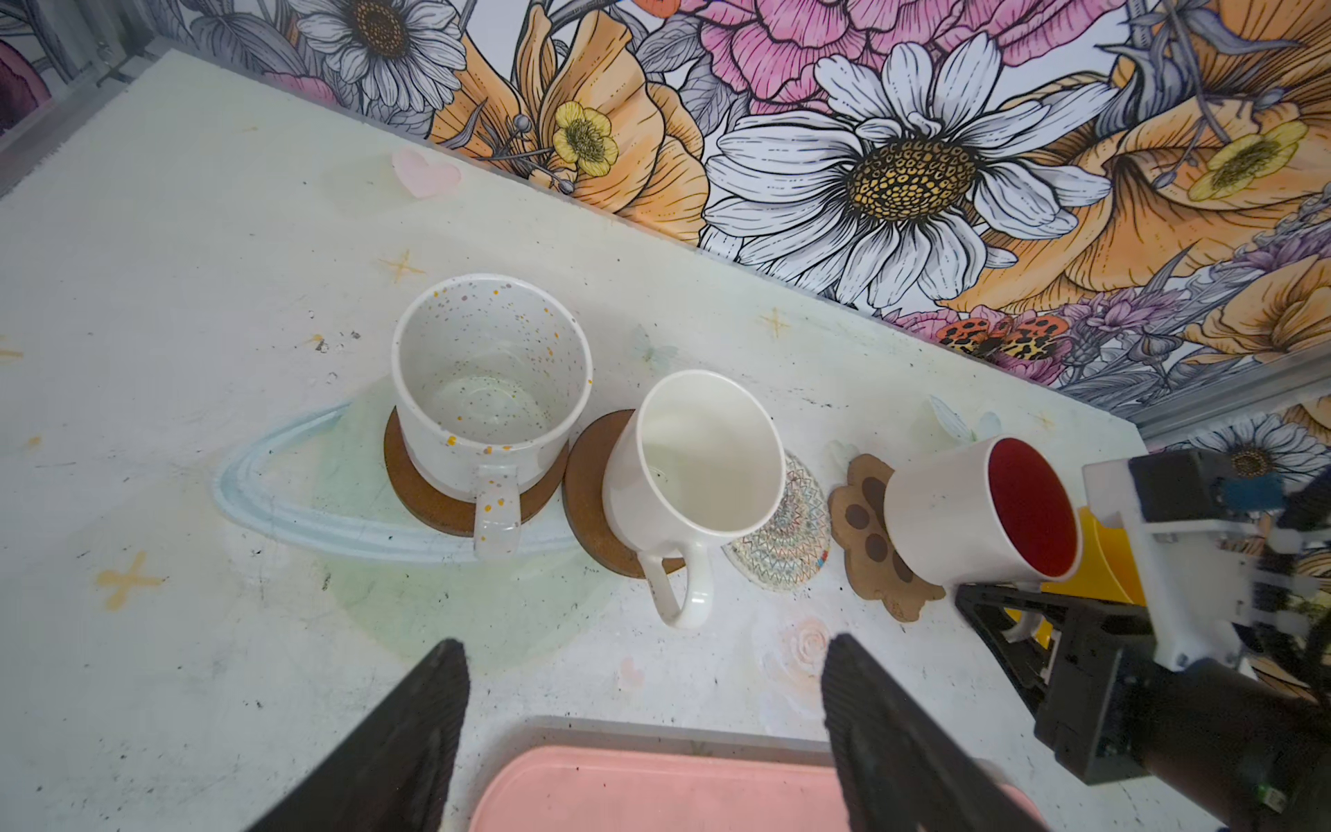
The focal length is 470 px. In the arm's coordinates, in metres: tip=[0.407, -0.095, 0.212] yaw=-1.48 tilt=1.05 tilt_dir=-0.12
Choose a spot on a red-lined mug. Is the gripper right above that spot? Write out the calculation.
Red-lined mug: at (959, 519)
Going straight down, the gripper lands at: (514, 693)
Offset right in the picture ≈ 0.252 m
Offset up in the picture ≈ 0.088 m
Picture right, in the arm's axes = (cos(yaw), sin(yaw)) = (cos(-1.48), sin(-1.48)) = (0.091, -0.996)
Picture up, in the arm's axes = (-sin(yaw), cos(yaw)) = (0.996, 0.091)
Move = offset right * picture right + offset up * picture up = 0.252 * (0.091, -0.996) + 0.088 * (0.996, 0.091) = (0.111, -0.243) m
Goal = tip + move = (0.407, -0.095) + (0.111, -0.243) = (0.518, -0.338) m
Distance to move = sqrt(0.111^2 + (-0.243)^2) = 0.267 m
Lined up (within 0.02 m)? 0.267 >= 0.02, so no
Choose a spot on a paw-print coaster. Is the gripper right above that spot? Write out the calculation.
Paw-print coaster: at (865, 534)
Going straight down, the gripper lands at: (514, 693)
Offset right in the picture ≈ 0.262 m
Offset up in the picture ≈ 0.105 m
Picture right, in the arm's axes = (cos(yaw), sin(yaw)) = (cos(-1.48), sin(-1.48)) = (0.091, -0.996)
Picture up, in the arm's axes = (-sin(yaw), cos(yaw)) = (0.996, 0.091)
Move = offset right * picture right + offset up * picture up = 0.262 * (0.091, -0.996) + 0.105 * (0.996, 0.091) = (0.128, -0.251) m
Goal = tip + move = (0.407, -0.095) + (0.128, -0.251) = (0.535, -0.346) m
Distance to move = sqrt(0.128^2 + (-0.251)^2) = 0.282 m
Lined up (within 0.02 m)? 0.282 >= 0.02, so no
